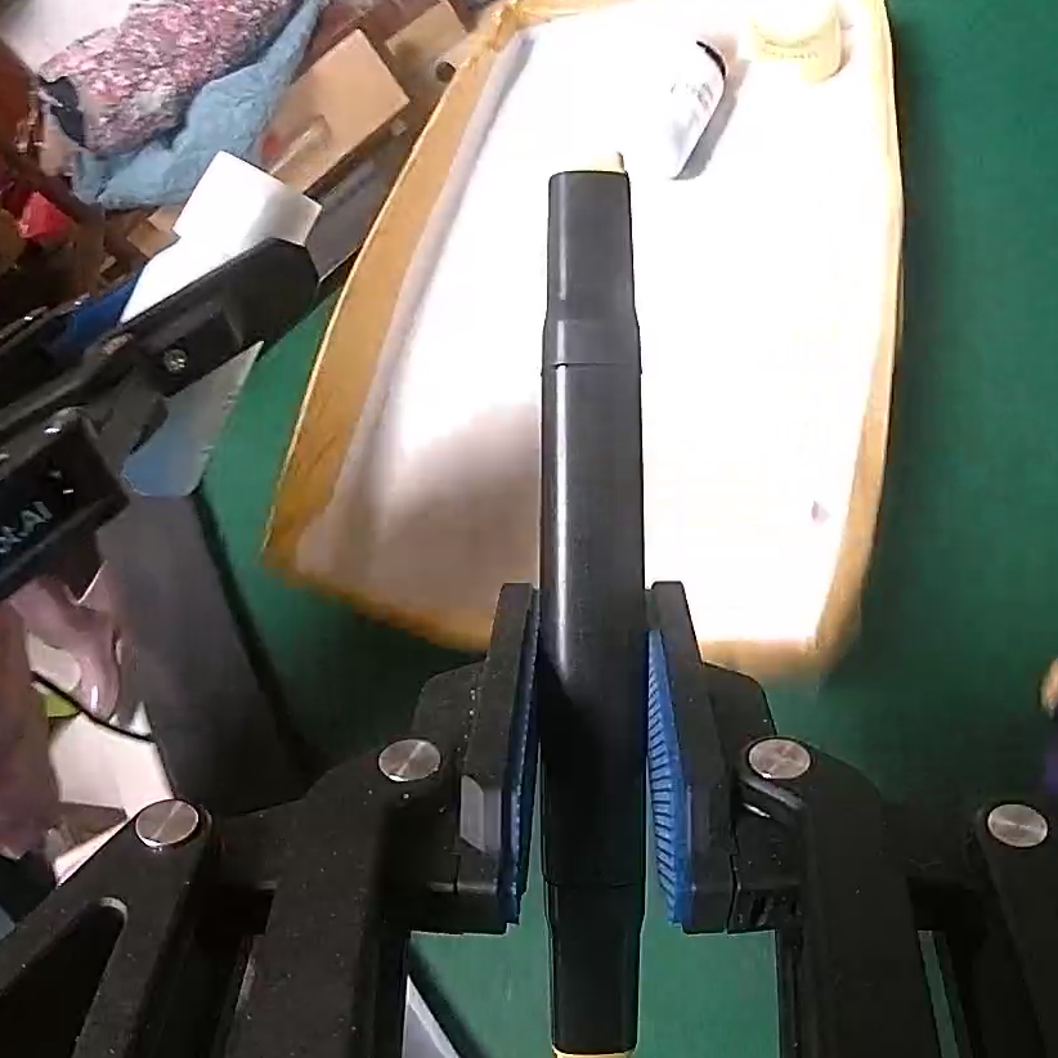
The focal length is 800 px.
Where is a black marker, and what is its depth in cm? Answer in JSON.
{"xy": [590, 515], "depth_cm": 10.6}
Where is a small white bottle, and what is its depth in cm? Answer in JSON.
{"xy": [694, 104], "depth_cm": 26.3}
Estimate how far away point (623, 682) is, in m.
0.099
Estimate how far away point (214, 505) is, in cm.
29.7
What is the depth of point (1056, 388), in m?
0.203
